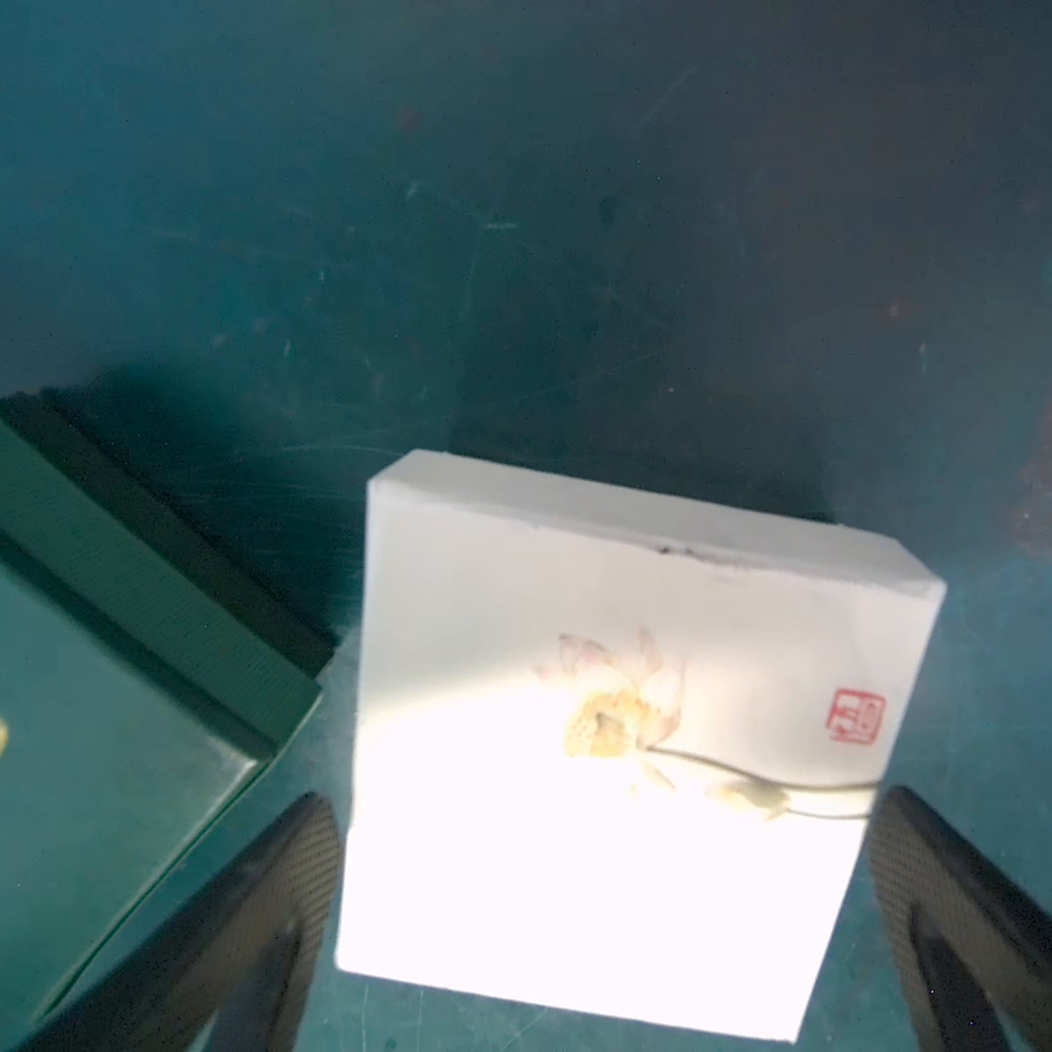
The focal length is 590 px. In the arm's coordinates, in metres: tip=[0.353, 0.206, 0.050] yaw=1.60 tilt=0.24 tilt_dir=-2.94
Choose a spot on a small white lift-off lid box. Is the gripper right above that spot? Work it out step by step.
Small white lift-off lid box: pixel (587, 619)
Going straight down, the gripper lands at: (592, 828)
Offset right in the picture ≈ -0.001 m
Offset up in the picture ≈ 0.035 m
Picture right, in the arm's axes = (cos(yaw), sin(yaw)) = (cos(1.60), sin(1.60)) = (-0.029, 1.000)
Picture up, in the arm's axes = (-sin(yaw), cos(yaw)) = (-1.000, -0.029)
Move = offset right · picture right + offset up · picture up = -0.001 · (-0.029, 1.000) + 0.035 · (-1.000, -0.029) = (-0.035, -0.002) m
New position = tip + move = (0.353, 0.206) + (-0.035, -0.002) = (0.318, 0.204) m
Length of the move = √((-0.035)² + (-0.002)²) = 0.035 m
Lined up (within 0.02 m)? 0.035 ≥ 0.02, so no
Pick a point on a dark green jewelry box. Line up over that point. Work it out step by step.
Dark green jewelry box: pixel (26, 673)
Going straight down, the gripper lands at: (592, 828)
Offset right in the picture ≈ -0.094 m
Offset up in the picture ≈ 0.023 m
Picture right, in the arm's axes = (cos(yaw), sin(yaw)) = (cos(1.60), sin(1.60)) = (-0.029, 1.000)
Picture up, in the arm's axes = (-sin(yaw), cos(yaw)) = (-1.000, -0.029)
Move = offset right · picture right + offset up · picture up = -0.094 · (-0.029, 1.000) + 0.023 · (-1.000, -0.029) = (-0.020, -0.095) m
New position = tip + move = (0.353, 0.206) + (-0.020, -0.095) = (0.333, 0.111) m
Length of the move = √((-0.020)² + (-0.095)²) = 0.097 m
Lined up already (within 0.02 m)? 0.097 ≥ 0.02, so no
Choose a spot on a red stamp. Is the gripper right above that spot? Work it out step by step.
Red stamp: pixel (856, 707)
Going straight down, the gripper lands at: (592, 828)
Offset right in the picture ≈ 0.041 m
Offset up in the picture ≈ 0.022 m
Picture right, in the arm's axes = (cos(yaw), sin(yaw)) = (cos(1.60), sin(1.60)) = (-0.029, 1.000)
Picture up, in the arm's axes = (-sin(yaw), cos(yaw)) = (-1.000, -0.029)
Move = offset right · picture right + offset up · picture up = 0.041 · (-0.029, 1.000) + 0.022 · (-1.000, -0.029) = (-0.023, 0.040) m
New position = tip + move = (0.353, 0.206) + (-0.023, 0.040) = (0.330, 0.246) m
Length of the move = √((-0.023)² + 0.040²) = 0.046 m
Lined up (within 0.02 m)? 0.046 ≥ 0.02, so no
